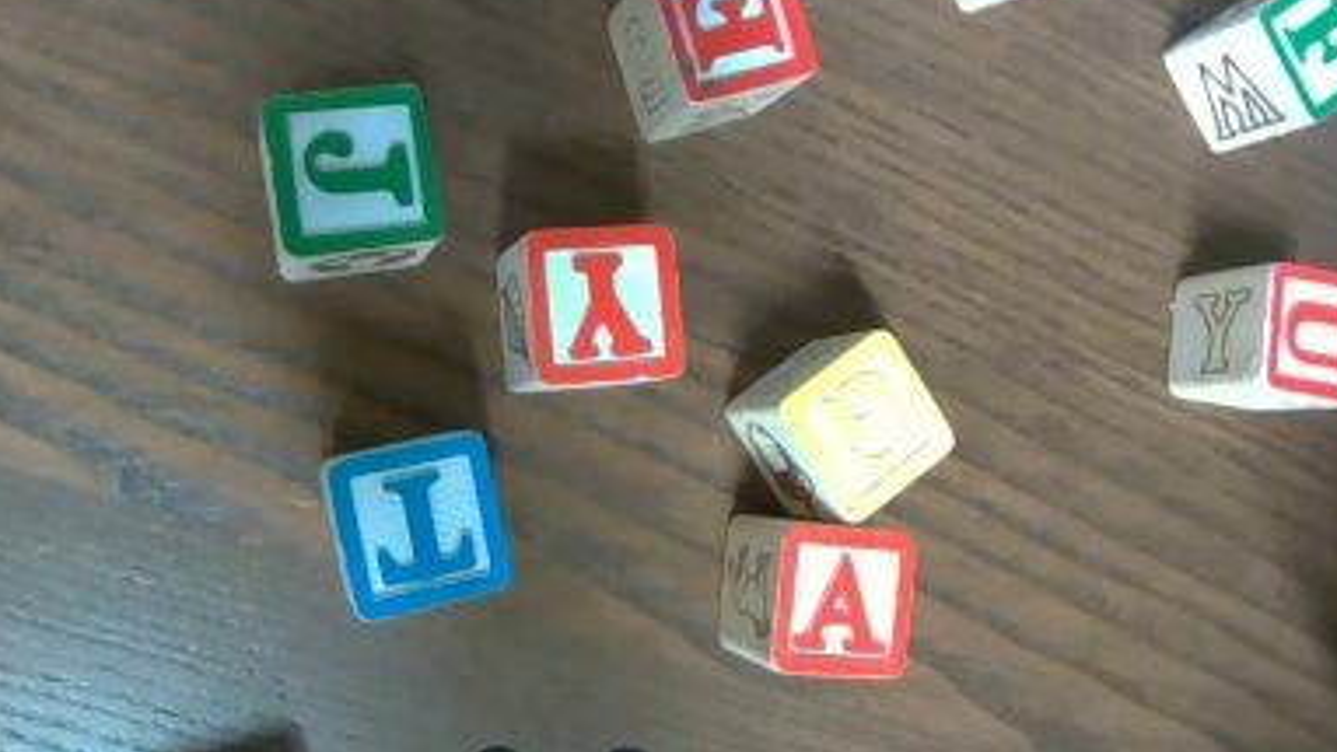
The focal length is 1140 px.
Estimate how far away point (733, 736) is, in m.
0.26
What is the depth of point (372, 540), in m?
0.21
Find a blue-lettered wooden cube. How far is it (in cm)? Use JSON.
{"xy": [414, 501], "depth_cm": 21.0}
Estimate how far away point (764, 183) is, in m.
0.26
